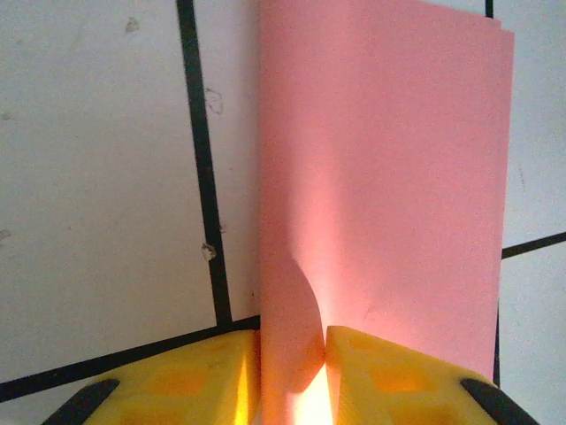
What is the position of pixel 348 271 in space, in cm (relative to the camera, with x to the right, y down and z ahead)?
(1.8, 1.5, 9.4)

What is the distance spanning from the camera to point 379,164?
95 mm

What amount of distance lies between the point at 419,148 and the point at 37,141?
0.306ft

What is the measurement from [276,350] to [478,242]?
0.076m

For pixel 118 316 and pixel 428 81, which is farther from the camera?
pixel 428 81

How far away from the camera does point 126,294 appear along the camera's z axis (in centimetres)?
7.4

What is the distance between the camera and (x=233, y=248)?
3.24 inches

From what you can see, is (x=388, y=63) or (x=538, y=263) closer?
(x=388, y=63)

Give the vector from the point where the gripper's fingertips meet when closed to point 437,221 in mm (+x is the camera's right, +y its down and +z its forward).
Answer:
(46, -32, 13)

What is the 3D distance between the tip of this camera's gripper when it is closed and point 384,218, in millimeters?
43

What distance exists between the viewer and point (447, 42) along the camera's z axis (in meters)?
0.102

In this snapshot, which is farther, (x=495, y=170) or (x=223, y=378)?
(x=495, y=170)

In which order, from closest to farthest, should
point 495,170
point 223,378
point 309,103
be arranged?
point 223,378 < point 309,103 < point 495,170

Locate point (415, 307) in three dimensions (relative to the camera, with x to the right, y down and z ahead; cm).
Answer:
(4.1, 2.8, 10.6)

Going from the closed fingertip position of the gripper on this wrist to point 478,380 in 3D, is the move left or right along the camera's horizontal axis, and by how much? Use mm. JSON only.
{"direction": "right", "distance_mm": 34}

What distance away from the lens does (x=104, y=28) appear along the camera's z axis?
0.068m

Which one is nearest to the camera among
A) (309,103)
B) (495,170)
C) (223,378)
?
(223,378)

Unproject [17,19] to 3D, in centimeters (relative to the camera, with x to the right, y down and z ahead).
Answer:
(-4.8, -3.5, 6.3)

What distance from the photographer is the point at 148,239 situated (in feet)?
0.245

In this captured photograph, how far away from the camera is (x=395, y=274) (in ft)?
0.332

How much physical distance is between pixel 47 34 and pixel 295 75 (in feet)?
0.166

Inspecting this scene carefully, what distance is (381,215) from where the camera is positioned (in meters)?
0.097

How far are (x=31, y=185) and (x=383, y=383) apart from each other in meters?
0.080

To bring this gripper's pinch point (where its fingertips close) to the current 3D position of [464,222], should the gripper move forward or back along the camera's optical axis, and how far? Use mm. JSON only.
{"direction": "forward", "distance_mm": 18}

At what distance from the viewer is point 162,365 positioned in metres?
0.070
